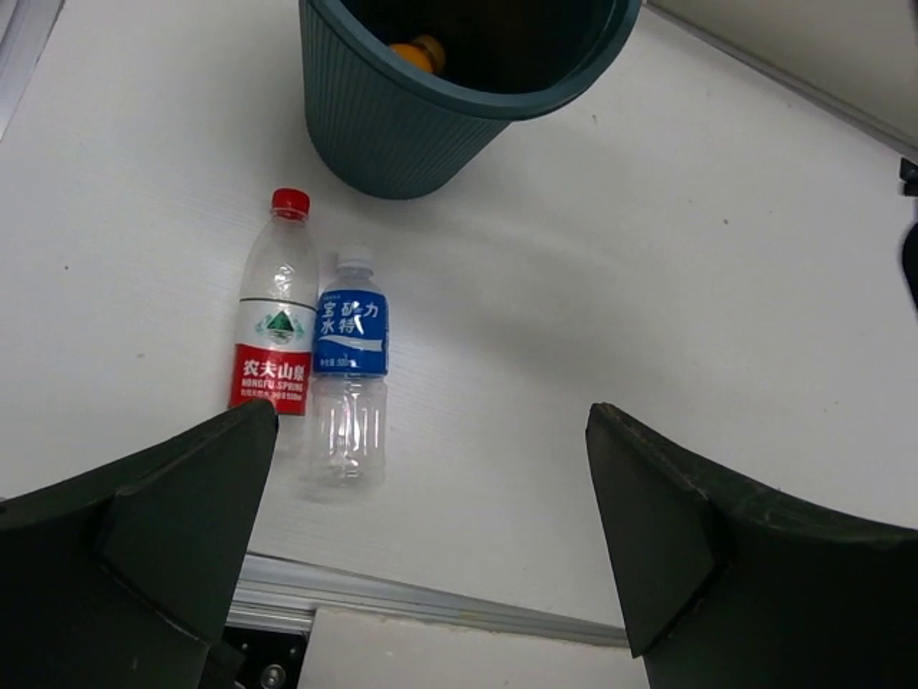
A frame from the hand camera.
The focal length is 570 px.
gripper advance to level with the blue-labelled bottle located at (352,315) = 9 inches.
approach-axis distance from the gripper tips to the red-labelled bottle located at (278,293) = 9 inches.
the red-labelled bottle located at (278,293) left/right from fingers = Left 5 inches.
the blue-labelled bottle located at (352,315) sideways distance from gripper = Left 3 inches.
